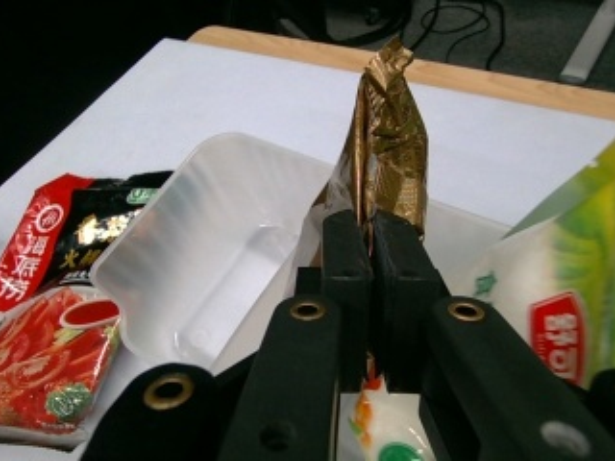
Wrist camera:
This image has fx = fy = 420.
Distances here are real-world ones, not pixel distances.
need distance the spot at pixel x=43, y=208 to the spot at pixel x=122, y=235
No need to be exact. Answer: 0.19 m
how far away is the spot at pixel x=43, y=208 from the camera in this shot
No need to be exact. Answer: 0.38 m
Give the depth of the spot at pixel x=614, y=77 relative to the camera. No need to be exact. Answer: 1.17 m
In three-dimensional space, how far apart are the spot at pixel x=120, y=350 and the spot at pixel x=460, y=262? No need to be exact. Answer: 0.25 m
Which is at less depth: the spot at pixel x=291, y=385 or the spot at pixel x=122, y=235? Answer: the spot at pixel x=291, y=385
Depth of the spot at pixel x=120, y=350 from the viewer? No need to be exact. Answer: 0.31 m
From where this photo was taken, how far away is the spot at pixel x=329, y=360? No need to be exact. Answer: 0.06 m
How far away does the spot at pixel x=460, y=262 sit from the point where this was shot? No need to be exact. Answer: 0.21 m
